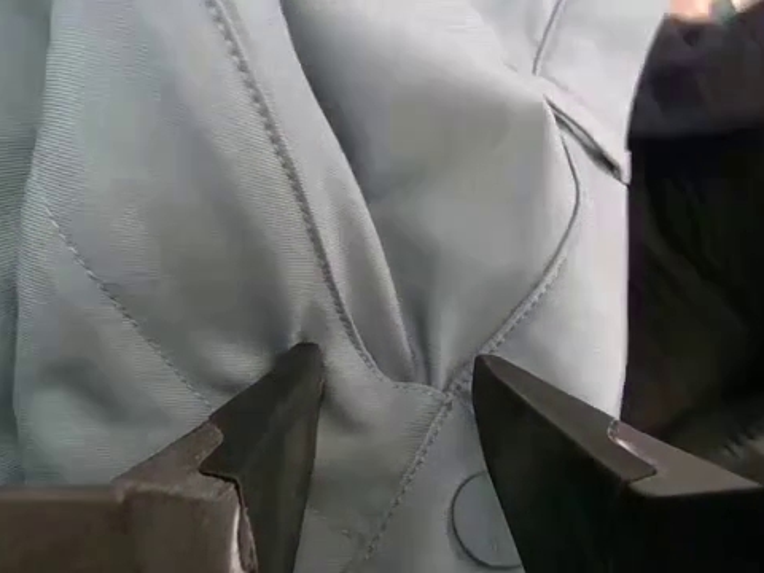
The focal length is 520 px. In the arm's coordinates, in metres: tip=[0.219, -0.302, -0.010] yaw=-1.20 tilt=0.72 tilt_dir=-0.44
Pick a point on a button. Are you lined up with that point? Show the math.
Button: pixel (483, 518)
Where the gripper would land if lowered vertically: (391, 381)
Gap right in the picture ~ 0.017 m
Gap up in the picture ~ -0.028 m
Picture right, in the arm's axes = (cos(yaw), sin(yaw)) = (cos(-1.20), sin(-1.20)) = (0.362, -0.932)
Picture up, in the arm's axes = (-sin(yaw), cos(yaw)) = (0.932, 0.362)
Move = gap right * picture right + gap up * picture up = 0.017 * (0.362, -0.932) + (-0.028) * (0.932, 0.362) = (-0.020, -0.026) m
Target = tip + move = (0.219, -0.302) + (-0.020, -0.026) = (0.199, -0.328) m
Length of the move = sqrt((-0.020)**2 + (-0.026)**2) = 0.033 m
Lined up (within 0.02 m)? 0.033 >= 0.02, so no
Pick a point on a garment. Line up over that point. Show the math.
Garment: pixel (385, 358)
Where the gripper would land if lowered vertically: (391, 381)
Gap right in the picture ~ -0.004 m
Gap up in the picture ~ 0.005 m
Picture right, in the arm's axes = (cos(yaw), sin(yaw)) = (cos(-1.20), sin(-1.20)) = (0.362, -0.932)
Picture up, in the arm's axes = (-sin(yaw), cos(yaw)) = (0.932, 0.362)
Move = gap right * picture right + gap up * picture up = -0.004 * (0.362, -0.932) + 0.005 * (0.932, 0.362) = (0.003, 0.006) m
Target = tip + move = (0.219, -0.302) + (0.003, 0.006) = (0.222, -0.296) m
Length of the move = sqrt(0.003**2 + 0.006**2) = 0.007 m
Lined up before the move (within 0.02 m)? 0.007 < 0.02, so yes
